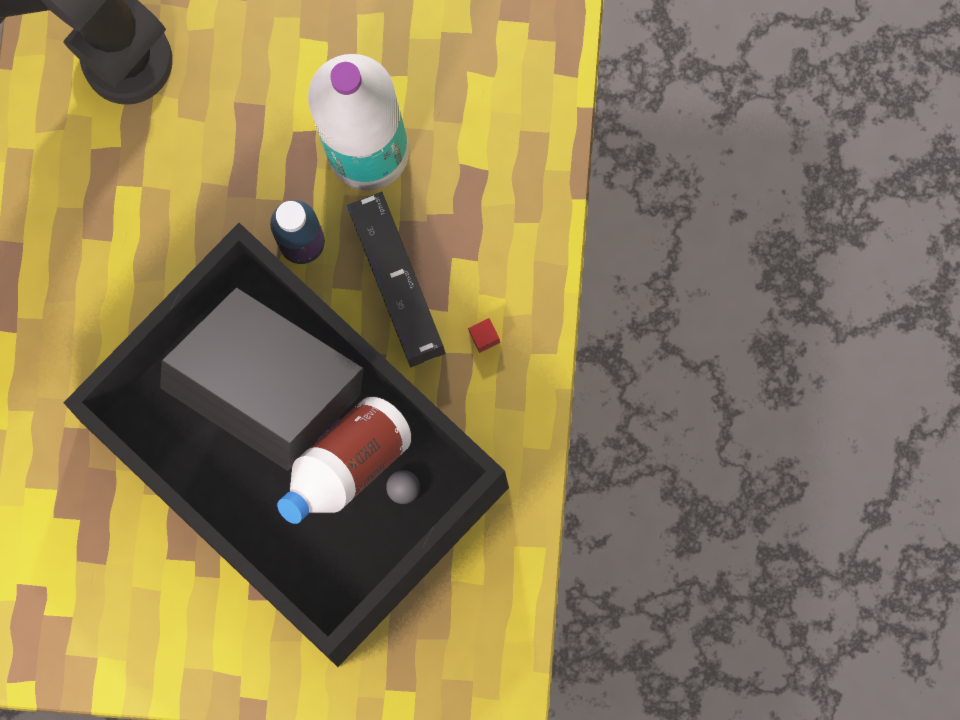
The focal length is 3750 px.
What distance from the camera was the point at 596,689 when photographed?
4674mm

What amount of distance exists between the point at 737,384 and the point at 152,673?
3.581 feet

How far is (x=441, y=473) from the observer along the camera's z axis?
3.947m

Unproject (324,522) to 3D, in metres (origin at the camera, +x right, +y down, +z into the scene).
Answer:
(-0.163, 0.171, 3.943)

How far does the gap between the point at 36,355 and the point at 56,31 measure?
35.6 cm

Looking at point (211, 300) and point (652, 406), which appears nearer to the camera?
point (211, 300)

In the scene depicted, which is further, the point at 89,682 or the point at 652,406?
the point at 652,406

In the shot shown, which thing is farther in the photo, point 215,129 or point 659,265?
point 659,265

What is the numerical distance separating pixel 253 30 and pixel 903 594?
119.0cm

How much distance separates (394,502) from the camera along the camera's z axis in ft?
12.939

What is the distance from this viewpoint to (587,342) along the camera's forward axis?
475.4 centimetres

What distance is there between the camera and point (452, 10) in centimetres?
404.1

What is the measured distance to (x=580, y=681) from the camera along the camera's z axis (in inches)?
184.12

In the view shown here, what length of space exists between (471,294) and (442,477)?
199 mm

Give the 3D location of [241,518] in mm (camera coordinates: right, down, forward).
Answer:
(-251, 167, 3948)

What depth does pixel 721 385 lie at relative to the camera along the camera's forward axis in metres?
4.737

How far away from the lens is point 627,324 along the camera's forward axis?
15.604 ft
